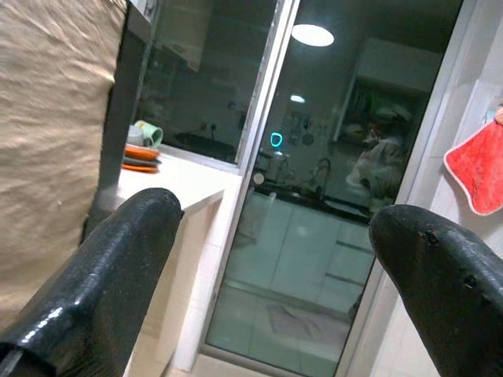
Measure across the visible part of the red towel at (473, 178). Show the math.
Real span ≈ 23.2 cm
Endpoints: (473, 135), (473, 210)
Span in the image = 210 - 135 = 75 px
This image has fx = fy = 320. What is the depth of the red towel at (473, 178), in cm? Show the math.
Depth = focal length · real span / span in the image = 320 · 23.2 / 75 = 99.0 cm
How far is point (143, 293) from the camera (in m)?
0.077
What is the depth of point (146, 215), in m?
0.082
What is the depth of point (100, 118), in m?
0.397
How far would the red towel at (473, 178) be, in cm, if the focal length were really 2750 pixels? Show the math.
Depth = focal length · real span / span in the image = 2750 · 23.2 / 75 = 850.7 cm
